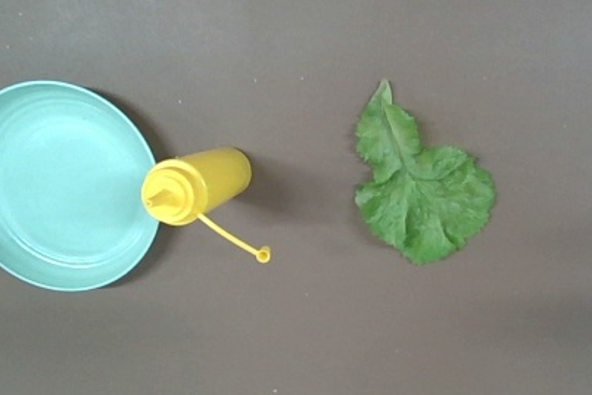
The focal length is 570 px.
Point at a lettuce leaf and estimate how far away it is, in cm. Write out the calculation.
Pixel: (421, 184)
Edges: (355, 136), (471, 238)
Size in pixels = √((471 − 355)² + (238 − 136)²) = 154 px
Actual size ≈ 14.6 cm
Depth = focal length × actual size / size in pixels = 570 × 14.6 / 154 = 54.0 cm
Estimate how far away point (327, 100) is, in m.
0.523
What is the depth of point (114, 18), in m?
0.515
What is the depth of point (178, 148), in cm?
53.9
